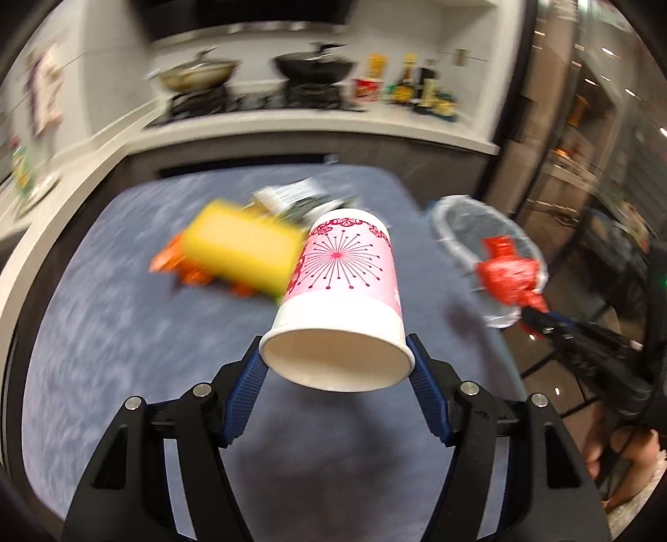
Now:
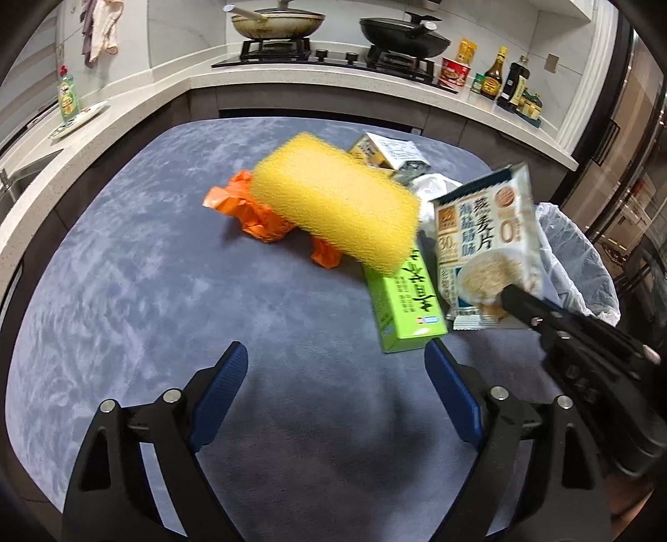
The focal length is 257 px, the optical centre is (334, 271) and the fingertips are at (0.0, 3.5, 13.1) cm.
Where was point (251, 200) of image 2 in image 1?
[186, 256]
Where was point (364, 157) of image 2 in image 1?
[260, 208]
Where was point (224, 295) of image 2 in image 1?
[180, 329]
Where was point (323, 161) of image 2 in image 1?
[226, 221]
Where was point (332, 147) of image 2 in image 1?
[233, 208]
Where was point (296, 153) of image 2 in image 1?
[208, 219]
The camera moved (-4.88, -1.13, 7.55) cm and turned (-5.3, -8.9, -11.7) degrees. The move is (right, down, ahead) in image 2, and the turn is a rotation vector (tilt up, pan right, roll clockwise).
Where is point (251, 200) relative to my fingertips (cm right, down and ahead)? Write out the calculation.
Match in image 1: (186, 256)
Lens distortion: too large to triangulate
Depth ≈ 19.9 cm
Right of the camera ≈ -6.9 cm
Down from the camera ≈ -5.8 cm
From the fingertips = (right, down, depth) − fingertips = (-6.9, -5.8, 19.9) − (0.0, 3.5, 13.1) = (-6.9, -9.3, 6.8) cm
Is that point where the fingertips would close? no
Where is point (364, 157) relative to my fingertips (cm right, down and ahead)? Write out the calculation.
Match in image 1: (260, 208)
Lens distortion: too large to triangulate
Depth ≈ 21.5 cm
Right of the camera ≈ 2.7 cm
Down from the camera ≈ -10.3 cm
From the fingertips = (right, down, depth) − fingertips = (2.7, -10.3, 21.5) − (0.0, 3.5, 13.1) = (2.7, -13.8, 8.4) cm
Is that point where the fingertips would close? no
